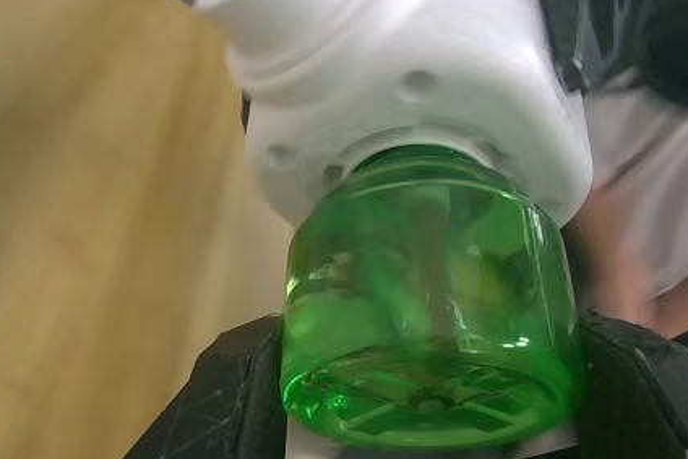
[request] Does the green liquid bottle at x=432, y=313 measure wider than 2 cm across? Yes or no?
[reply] yes
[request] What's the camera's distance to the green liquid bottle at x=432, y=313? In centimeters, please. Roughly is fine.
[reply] 8 cm
